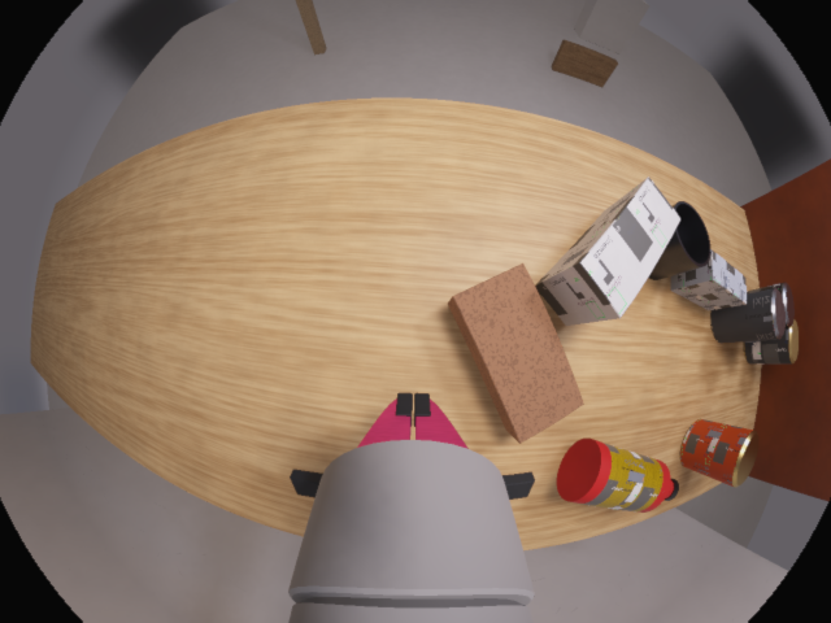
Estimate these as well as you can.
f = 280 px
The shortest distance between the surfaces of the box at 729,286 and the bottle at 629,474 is 8.1 inches.
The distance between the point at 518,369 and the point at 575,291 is 3.1 inches.
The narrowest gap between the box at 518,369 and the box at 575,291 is 0.7 inches.
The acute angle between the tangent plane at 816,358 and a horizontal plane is 90°.
